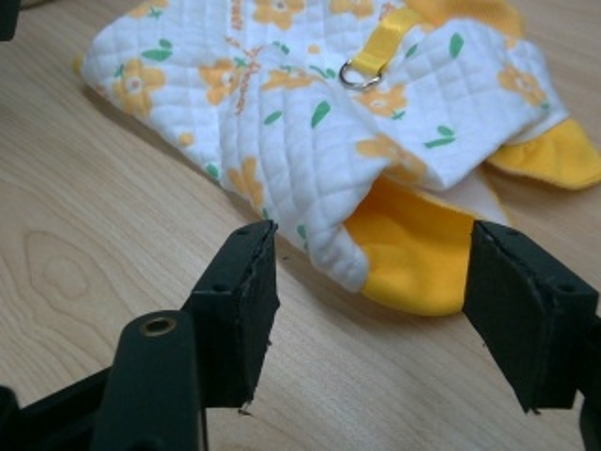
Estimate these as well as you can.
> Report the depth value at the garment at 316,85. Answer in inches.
Roughly 6.5 inches from the viewpoint.
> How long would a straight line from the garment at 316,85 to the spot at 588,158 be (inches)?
Close to 5.0 inches.
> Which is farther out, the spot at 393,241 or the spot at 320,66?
That's the spot at 320,66.
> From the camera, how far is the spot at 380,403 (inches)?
Depth: 5.2 inches.
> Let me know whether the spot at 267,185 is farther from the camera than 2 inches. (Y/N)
Y
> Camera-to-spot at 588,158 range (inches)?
The depth is 6.8 inches.
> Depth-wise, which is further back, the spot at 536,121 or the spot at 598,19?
I think the spot at 598,19.
